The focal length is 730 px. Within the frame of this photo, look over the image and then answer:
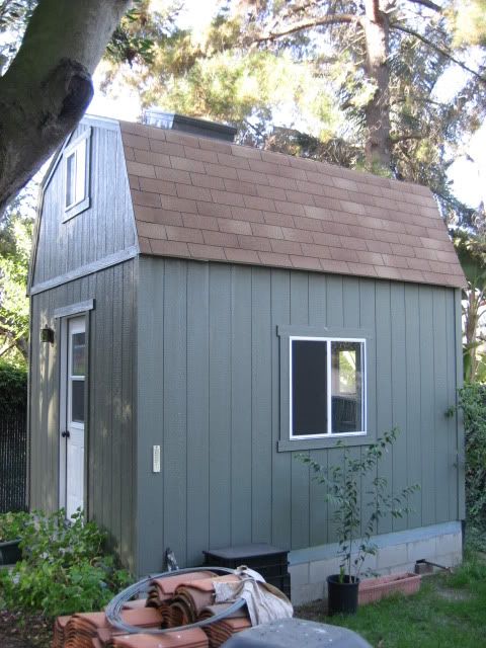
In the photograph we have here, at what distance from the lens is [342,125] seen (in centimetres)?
1569

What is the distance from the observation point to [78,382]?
7.71 meters

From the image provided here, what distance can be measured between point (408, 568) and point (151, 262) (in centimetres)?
419

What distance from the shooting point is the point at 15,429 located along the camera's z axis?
411 inches

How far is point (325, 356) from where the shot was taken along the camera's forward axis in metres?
7.16

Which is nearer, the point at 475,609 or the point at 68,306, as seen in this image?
the point at 475,609

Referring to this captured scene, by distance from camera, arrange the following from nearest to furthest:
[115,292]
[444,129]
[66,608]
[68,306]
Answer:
[66,608], [115,292], [68,306], [444,129]

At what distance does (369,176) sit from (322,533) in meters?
4.00

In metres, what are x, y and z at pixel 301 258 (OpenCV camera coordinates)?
(0.56, -0.63, 7.01)

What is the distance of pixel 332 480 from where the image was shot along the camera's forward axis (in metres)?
7.01

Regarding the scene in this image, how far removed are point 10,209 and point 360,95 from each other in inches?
338

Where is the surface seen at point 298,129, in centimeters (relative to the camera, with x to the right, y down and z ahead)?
(122, -430, 1608)

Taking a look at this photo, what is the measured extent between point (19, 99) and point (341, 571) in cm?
464

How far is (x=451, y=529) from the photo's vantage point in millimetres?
8031

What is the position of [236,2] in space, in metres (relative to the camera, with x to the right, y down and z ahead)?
(-0.14, -6.85, 15.52)

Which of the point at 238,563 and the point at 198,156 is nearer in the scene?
the point at 238,563

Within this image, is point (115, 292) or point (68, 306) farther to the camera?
point (68, 306)

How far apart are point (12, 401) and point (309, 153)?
29.5ft

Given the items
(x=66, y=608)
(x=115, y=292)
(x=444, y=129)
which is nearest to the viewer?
(x=66, y=608)

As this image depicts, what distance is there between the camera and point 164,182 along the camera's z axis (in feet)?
21.4

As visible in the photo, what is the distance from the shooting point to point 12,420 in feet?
34.2

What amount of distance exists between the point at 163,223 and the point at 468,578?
460 centimetres

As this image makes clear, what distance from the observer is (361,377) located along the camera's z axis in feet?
24.2
